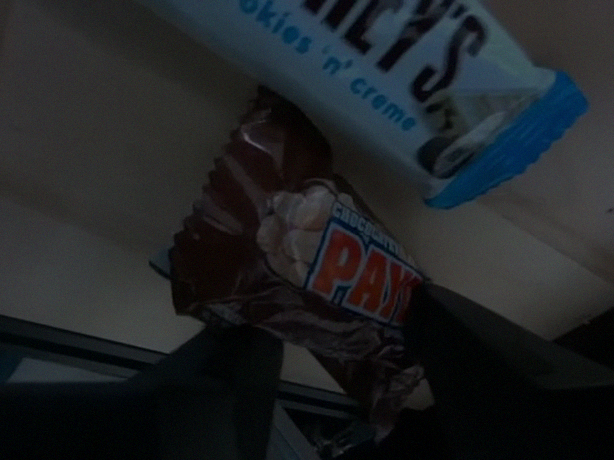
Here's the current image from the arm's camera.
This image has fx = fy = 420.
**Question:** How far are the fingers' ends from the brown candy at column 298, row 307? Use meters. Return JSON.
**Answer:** {"result_m": 0.03}

